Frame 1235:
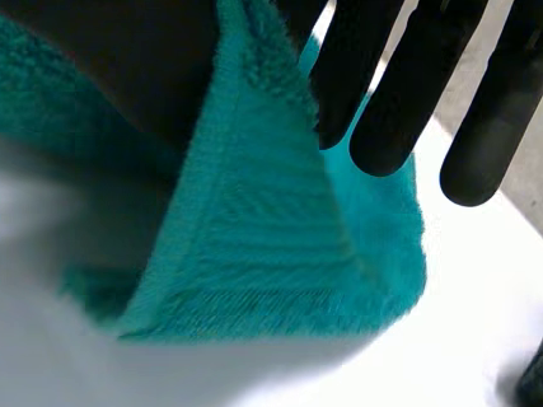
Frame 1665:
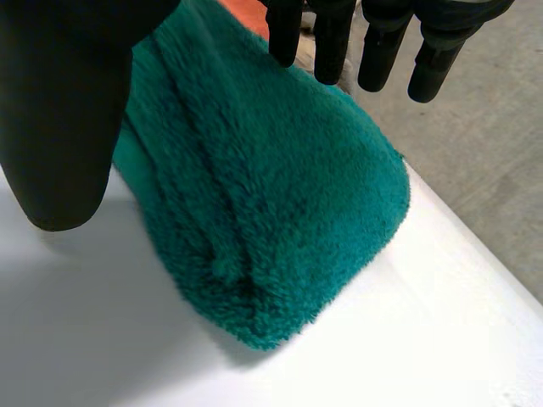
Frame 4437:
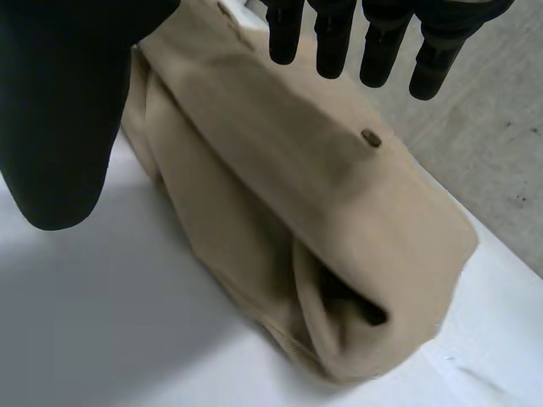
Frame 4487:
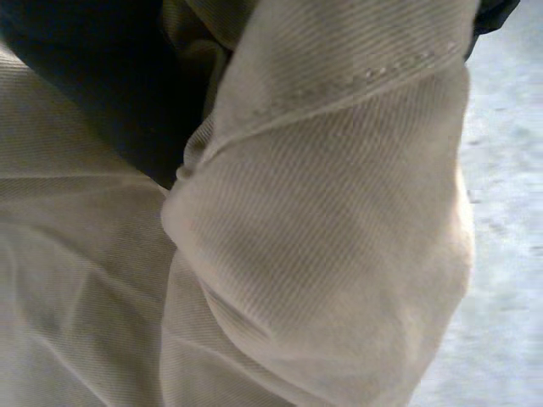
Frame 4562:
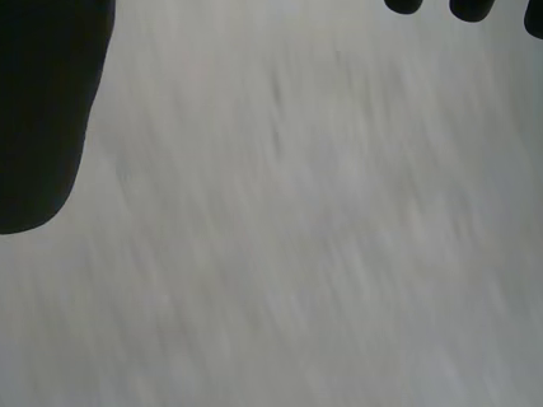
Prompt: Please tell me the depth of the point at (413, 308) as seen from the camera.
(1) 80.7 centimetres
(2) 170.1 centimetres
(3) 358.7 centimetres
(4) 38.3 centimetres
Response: (1)

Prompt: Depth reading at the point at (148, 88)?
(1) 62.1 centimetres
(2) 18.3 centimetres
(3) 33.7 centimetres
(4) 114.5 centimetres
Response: (1)

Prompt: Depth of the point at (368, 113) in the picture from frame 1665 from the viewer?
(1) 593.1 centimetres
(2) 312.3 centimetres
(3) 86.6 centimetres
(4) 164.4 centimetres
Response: (3)

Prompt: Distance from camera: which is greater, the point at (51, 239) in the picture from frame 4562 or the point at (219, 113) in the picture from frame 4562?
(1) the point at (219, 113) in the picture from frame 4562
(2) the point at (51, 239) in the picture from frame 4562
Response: (1)

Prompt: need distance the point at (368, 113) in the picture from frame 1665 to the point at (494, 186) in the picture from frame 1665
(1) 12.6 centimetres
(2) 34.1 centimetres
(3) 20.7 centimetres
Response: (2)

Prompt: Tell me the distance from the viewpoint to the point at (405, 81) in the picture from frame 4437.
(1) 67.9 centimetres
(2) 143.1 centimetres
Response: (1)

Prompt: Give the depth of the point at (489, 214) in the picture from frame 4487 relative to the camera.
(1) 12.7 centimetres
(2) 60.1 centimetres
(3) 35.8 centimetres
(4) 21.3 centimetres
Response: (2)

